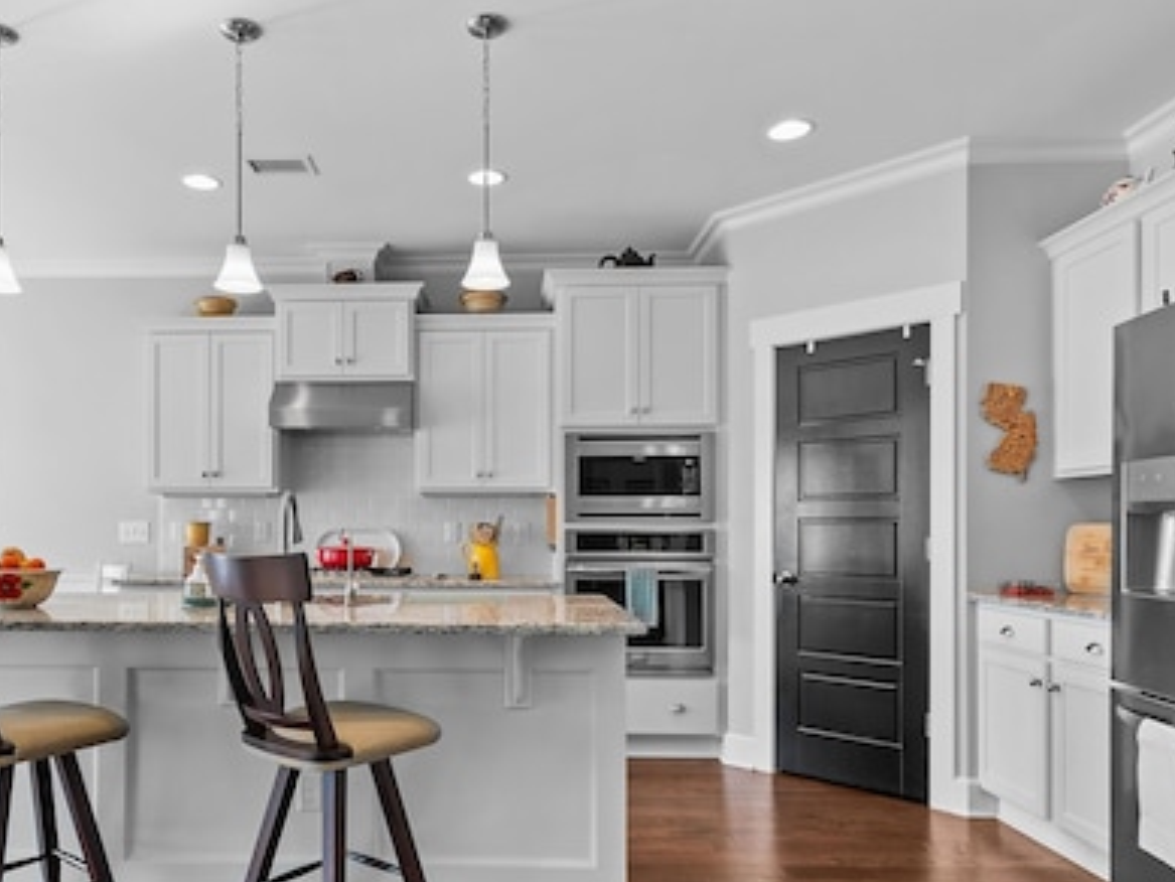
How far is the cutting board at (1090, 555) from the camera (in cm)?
392.0
